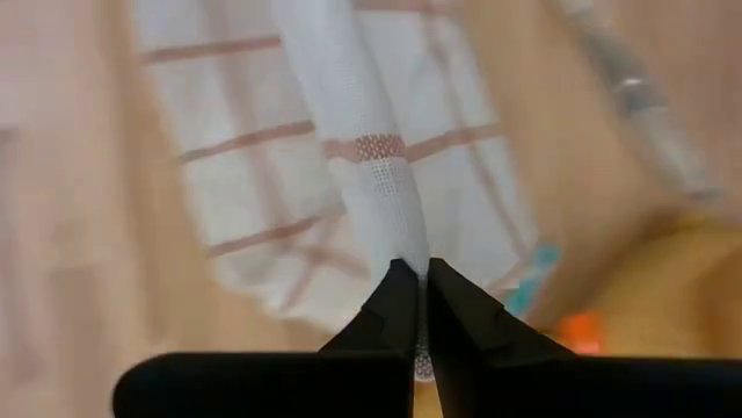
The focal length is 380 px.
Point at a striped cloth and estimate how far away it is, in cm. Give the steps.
Position in the image: (331, 181)
Edge pixels: (187, 188), (484, 92)
Size in the image = √((484 − 187)² + (188 − 92)²) = 312 px
Actual size ≈ 20.4 cm
Distance from the camera = focal length × actual size / size in the image = 380 × 20.4 / 312 = 24.8 cm
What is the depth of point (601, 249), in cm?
23.0
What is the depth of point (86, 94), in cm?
25.8
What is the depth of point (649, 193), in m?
0.227
